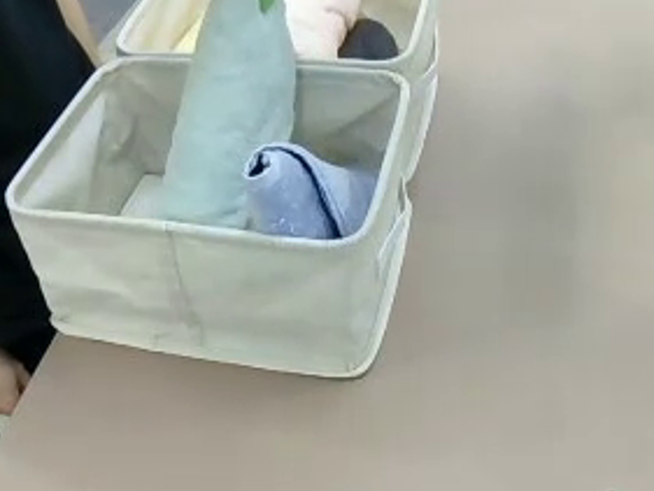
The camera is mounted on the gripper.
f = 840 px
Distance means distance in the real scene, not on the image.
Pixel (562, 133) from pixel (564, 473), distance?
39.8 centimeters or so.
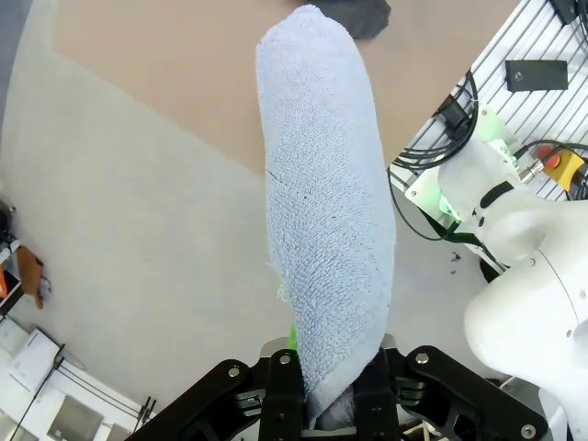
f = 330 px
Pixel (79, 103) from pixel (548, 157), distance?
180.2 centimeters or so.
